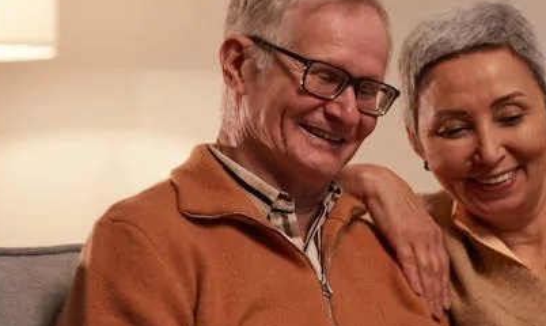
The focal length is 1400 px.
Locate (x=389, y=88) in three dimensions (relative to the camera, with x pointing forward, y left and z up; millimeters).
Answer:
(1910, -159, 101)

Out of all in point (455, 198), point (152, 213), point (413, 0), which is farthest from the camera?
point (413, 0)

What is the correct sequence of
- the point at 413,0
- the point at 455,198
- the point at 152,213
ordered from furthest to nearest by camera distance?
the point at 413,0
the point at 455,198
the point at 152,213

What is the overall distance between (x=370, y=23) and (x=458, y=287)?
1.43ft

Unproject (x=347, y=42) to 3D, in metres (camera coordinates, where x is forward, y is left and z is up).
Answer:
(1.86, -0.10, 0.16)

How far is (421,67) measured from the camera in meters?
2.05

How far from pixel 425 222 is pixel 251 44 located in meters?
0.39

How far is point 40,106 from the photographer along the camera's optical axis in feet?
9.96

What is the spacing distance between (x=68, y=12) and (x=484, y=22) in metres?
1.26

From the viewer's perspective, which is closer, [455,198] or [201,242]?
[201,242]

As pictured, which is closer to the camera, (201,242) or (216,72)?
(201,242)

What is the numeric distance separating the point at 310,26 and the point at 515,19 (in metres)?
0.36

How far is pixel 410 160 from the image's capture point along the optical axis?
9.73 ft

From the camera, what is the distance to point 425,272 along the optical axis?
2.01m

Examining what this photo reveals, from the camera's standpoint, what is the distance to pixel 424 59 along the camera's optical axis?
2041 mm

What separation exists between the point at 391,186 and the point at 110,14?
1.11 meters

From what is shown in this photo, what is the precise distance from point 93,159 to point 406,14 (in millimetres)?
741

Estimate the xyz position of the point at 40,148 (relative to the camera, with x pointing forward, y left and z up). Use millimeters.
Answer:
(3034, 502, 31)

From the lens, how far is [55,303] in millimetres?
1911

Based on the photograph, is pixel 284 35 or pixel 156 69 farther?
pixel 156 69

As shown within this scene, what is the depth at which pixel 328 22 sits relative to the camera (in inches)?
73.2

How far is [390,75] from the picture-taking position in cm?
293

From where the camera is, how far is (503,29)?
6.63 feet
